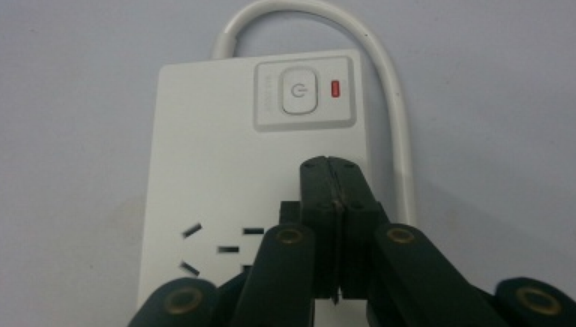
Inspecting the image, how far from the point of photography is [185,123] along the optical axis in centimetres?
13.3

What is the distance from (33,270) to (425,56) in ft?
0.686

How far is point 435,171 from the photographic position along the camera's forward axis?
0.439 ft

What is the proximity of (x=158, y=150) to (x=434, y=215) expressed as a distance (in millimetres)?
115

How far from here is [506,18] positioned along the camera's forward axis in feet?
0.469

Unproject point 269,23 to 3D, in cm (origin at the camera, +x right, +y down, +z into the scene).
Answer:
(-0.9, -7.1, 16.4)

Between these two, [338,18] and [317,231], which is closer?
[317,231]

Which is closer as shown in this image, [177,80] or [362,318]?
[362,318]

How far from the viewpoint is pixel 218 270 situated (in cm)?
11.7

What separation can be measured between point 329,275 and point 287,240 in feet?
0.049

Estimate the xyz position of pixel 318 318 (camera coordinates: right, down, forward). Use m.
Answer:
(0.010, 0.048, 0.100)

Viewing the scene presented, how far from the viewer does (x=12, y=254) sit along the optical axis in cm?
16.2

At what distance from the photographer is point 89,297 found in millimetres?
150

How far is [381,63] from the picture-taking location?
5.59 inches

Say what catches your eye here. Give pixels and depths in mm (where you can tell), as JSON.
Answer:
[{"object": "lit red lamp", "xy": [336, 87], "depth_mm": 122}, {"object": "white cable", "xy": [386, 75]}]

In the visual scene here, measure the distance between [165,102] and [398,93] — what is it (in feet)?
0.321

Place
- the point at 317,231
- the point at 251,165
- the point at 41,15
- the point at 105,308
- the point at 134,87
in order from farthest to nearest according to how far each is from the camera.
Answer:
1. the point at 41,15
2. the point at 134,87
3. the point at 105,308
4. the point at 251,165
5. the point at 317,231

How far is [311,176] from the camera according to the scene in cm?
8.8
